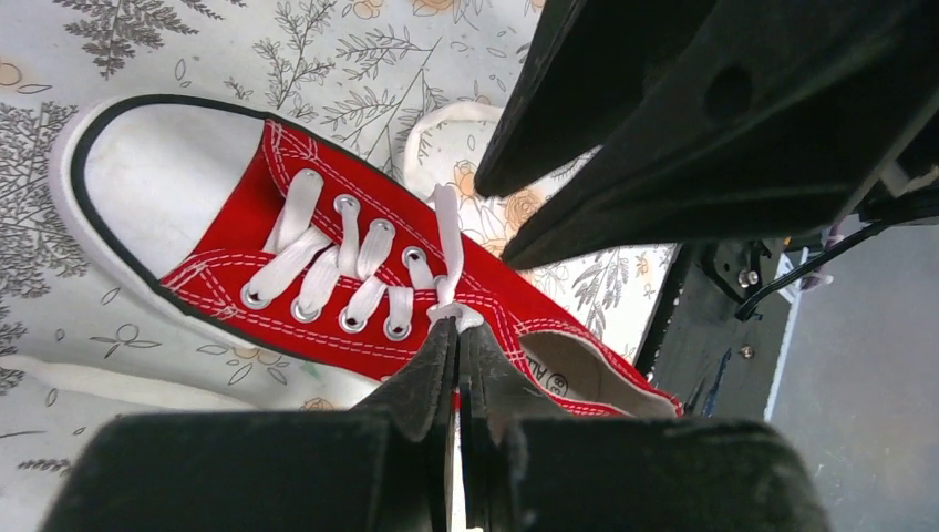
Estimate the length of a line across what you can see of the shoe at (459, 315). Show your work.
Real span ≈ 24.2 cm
Endpoints: (56, 148), (679, 406)
Span in the image = √((679 - 56)² + (406 - 148)²) = 674 px
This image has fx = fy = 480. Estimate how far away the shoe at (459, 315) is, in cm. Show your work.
Distance = focal length · real span / span in the image = 480 · 24.2 / 674 = 17.2 cm
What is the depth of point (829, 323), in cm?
41.6
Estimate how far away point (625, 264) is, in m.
0.31
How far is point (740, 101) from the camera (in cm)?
6.7
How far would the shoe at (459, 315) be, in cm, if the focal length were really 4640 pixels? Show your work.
Distance = focal length · real span / span in the image = 4640 · 24.2 / 674 = 166.6 cm
